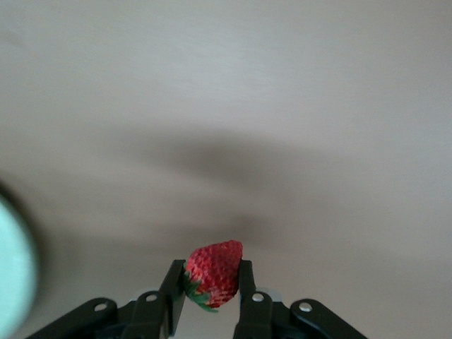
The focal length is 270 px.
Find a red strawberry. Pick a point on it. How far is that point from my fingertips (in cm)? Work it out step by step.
Where the fingertips would meet: pixel (211, 276), depth ≈ 16.4 cm
Red strawberry: pixel (210, 277), depth ≈ 13.7 cm
Ahead = object depth - fingertip depth = 13.7 - 16.4 = -2.7 cm
Right of the fingertips ≈ 0.2 cm
Down from the fingertips ≈ -1.0 cm
Total distance = sqrt(ahead^2 + right^2 + down^2) = sqrt((-2.7)^2 + 0.2^2 + (-1.0)^2) = 2.9 cm
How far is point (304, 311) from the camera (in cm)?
10.6
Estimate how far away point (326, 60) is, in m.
0.23
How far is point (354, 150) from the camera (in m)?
0.25
